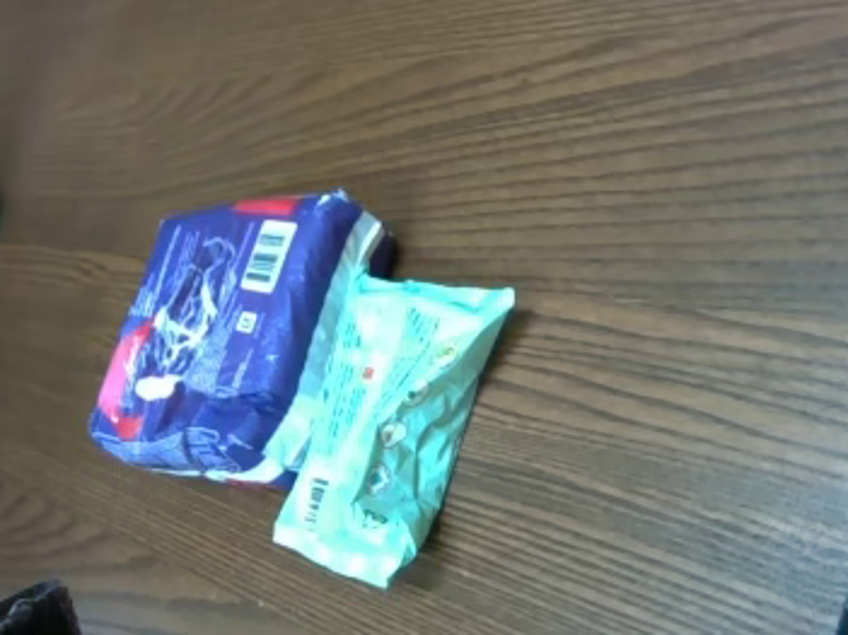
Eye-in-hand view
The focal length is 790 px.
* **the teal packet at (419, 329) longest visible dimension:** 12.2 centimeters
* **the teal packet at (419, 329)_width:** 5.9 centimeters
* **camera-to-teal packet at (419, 329) distance:** 31.5 centimeters
* **the teal packet at (419, 329) distance from the purple bag at (213, 377):** 9.2 centimeters
* **depth reading for the purple bag at (213, 377):** 33.3 centimeters
